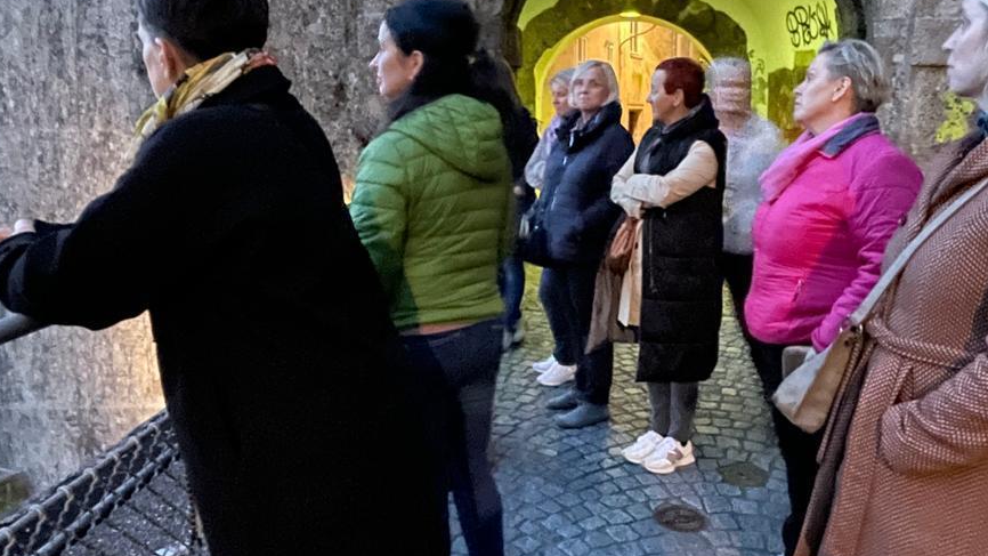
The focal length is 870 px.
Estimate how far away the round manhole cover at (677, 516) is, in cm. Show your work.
Endpoints: (653, 516), (707, 520)
Real span ≈ 22.9 cm
Apparent span = sqrt((707 - 653)^2 + (520 - 516)^2) = 54 px
Depth = focal length * real span / apparent span = 870 * 22.9 / 54 = 368.9 cm
